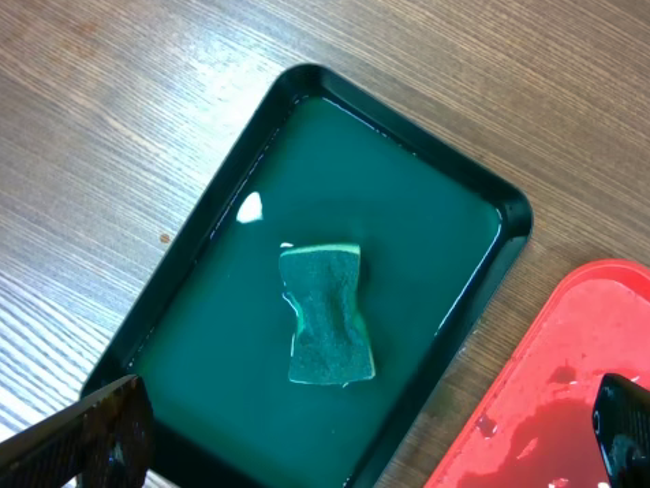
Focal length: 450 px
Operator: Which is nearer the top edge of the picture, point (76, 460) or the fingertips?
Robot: The fingertips are nearer the top of the picture than point (76, 460).
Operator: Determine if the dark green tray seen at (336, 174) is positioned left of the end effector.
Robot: Yes
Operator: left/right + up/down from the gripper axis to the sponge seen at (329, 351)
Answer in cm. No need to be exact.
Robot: Move 3 centimetres left and 12 centimetres down.
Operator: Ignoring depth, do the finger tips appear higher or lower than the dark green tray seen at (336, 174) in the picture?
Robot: The finger tips are lower in the picture.
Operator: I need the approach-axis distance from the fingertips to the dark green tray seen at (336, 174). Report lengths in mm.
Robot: I'd say 233 millimetres.
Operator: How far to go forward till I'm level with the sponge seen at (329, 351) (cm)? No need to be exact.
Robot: 16 centimetres more.
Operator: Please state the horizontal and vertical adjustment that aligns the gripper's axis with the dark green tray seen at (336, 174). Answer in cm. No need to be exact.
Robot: Move 3 centimetres left and 2 centimetres down.
